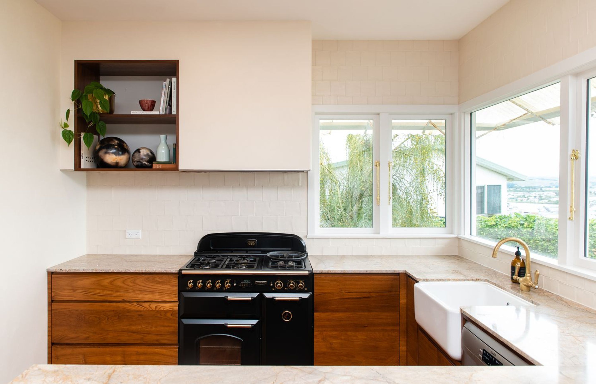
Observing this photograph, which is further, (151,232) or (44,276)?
(151,232)

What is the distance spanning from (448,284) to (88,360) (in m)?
2.52

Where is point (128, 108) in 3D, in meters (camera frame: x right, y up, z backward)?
(-1.45, 0.71, -2.93)

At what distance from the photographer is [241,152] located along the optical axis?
8.56ft

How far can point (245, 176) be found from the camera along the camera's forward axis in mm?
2977

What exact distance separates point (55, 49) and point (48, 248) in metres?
1.47

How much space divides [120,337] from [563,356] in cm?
251

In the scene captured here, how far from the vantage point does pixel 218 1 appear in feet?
7.73

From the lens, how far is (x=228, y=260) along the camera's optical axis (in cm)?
262

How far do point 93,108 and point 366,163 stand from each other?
224 centimetres

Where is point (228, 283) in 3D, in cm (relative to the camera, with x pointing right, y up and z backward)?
(-47, -63, -236)

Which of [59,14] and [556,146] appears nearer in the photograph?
[556,146]

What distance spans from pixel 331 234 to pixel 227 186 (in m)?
1.00

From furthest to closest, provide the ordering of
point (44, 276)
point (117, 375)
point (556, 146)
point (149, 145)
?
point (149, 145), point (44, 276), point (556, 146), point (117, 375)

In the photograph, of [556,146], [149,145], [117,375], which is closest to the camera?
[117,375]

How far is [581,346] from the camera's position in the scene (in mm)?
1311

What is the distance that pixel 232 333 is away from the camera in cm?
231

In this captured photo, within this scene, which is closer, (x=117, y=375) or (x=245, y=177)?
(x=117, y=375)

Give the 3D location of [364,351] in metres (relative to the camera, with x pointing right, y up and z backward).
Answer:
(0.47, -1.12, -2.42)

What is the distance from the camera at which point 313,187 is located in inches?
118

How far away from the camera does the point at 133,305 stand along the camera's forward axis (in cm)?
240

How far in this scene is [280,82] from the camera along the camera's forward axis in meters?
2.61

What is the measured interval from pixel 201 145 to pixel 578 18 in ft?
7.92
